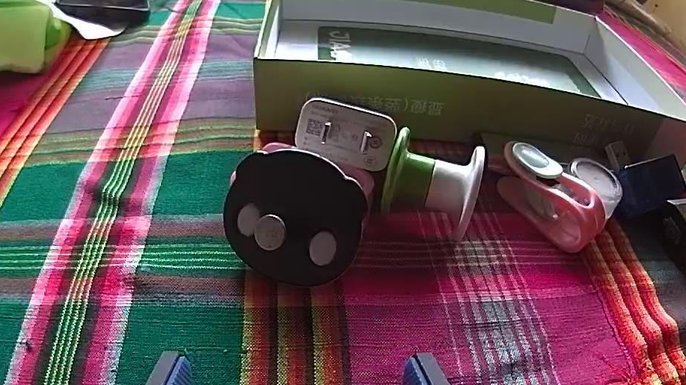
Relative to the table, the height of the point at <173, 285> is 0.000 metres.
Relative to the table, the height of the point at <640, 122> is 0.028 metres.
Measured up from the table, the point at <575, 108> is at 0.029 metres.
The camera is 0.118 metres above the table.
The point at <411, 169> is 0.023 metres above the table.
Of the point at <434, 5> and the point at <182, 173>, the point at <182, 173> is lower.
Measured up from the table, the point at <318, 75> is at 0.030 metres.
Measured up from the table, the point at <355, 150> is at 0.026 metres.
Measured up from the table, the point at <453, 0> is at 0.027 metres.
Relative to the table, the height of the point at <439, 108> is 0.019 metres.
